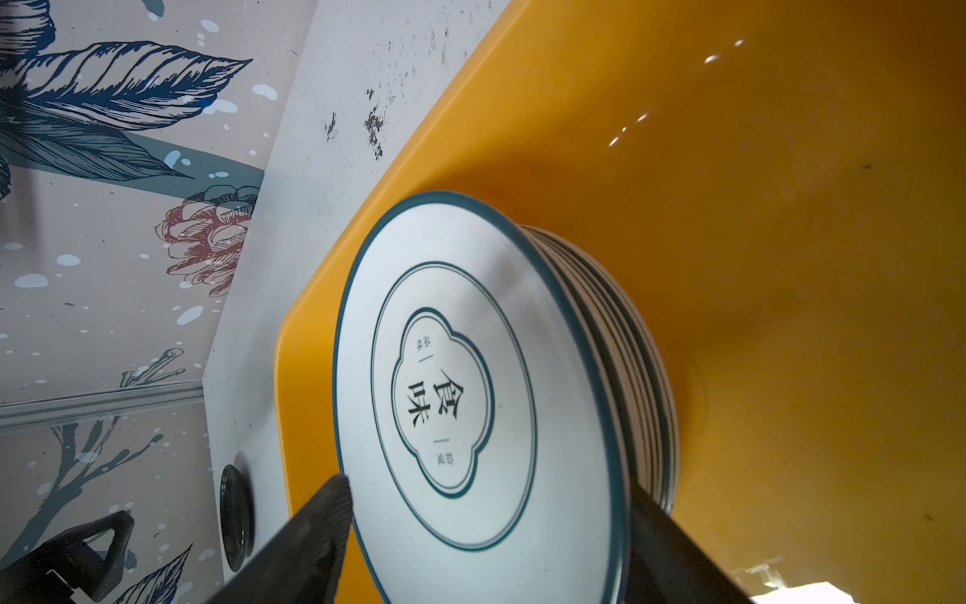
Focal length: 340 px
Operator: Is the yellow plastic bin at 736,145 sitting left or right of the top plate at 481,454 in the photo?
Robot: Right.
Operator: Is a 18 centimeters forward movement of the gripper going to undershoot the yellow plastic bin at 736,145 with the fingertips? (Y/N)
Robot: N.
